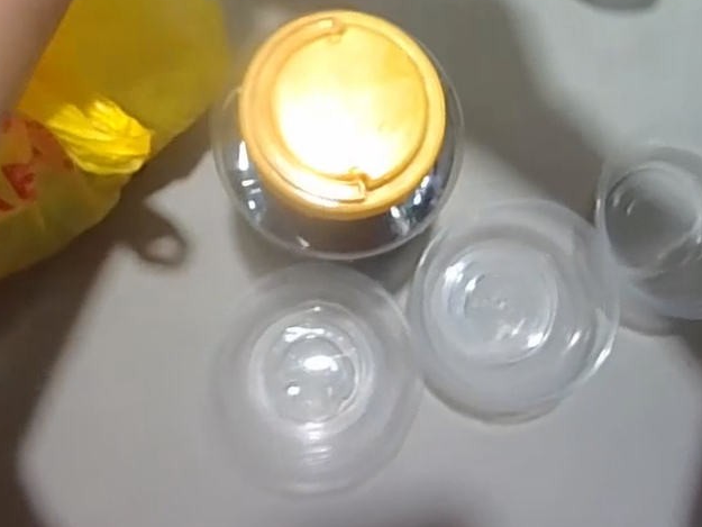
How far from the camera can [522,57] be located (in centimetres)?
54.3

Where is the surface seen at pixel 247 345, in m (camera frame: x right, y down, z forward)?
(-0.069, 0.057, 0.536)

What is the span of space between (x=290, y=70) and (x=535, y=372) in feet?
0.959

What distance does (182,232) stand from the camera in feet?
1.759

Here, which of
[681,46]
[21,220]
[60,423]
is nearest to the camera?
[21,220]

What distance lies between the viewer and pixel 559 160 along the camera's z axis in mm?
539

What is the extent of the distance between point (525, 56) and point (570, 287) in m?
0.172

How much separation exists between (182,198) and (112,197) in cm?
4.8

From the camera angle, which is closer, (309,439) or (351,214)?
(351,214)

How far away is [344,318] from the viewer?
1.746ft

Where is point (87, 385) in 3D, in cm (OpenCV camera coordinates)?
(-17.3, 8.2, 52.9)

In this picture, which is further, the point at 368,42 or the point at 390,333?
the point at 390,333

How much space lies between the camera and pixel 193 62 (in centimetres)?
46.3

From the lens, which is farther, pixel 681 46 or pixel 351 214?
pixel 681 46

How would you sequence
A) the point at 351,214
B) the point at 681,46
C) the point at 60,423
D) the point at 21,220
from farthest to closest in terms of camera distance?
the point at 681,46 → the point at 60,423 → the point at 21,220 → the point at 351,214

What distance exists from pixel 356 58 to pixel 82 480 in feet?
1.119

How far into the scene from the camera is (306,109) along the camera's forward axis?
0.354 meters

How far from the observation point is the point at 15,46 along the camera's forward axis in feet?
0.996

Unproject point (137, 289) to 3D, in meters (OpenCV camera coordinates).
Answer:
(-0.142, 0.018, 0.534)

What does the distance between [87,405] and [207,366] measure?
0.264 ft

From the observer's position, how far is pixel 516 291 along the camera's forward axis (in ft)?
1.772

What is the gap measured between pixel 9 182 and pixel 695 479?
49.8cm

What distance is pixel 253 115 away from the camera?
35.3 cm
